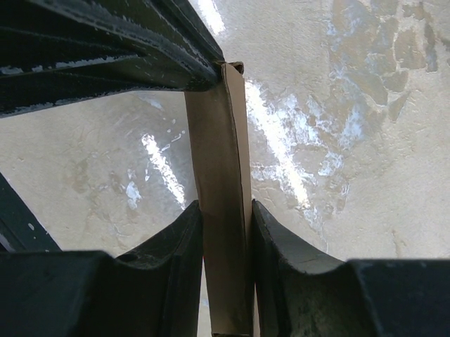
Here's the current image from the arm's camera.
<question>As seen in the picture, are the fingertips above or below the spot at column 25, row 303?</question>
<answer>Above</answer>
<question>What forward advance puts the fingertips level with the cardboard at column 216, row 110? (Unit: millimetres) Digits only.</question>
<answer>7</answer>
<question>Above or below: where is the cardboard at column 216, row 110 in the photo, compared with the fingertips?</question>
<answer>Above</answer>
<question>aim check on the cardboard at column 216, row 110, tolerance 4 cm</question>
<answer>Nope</answer>
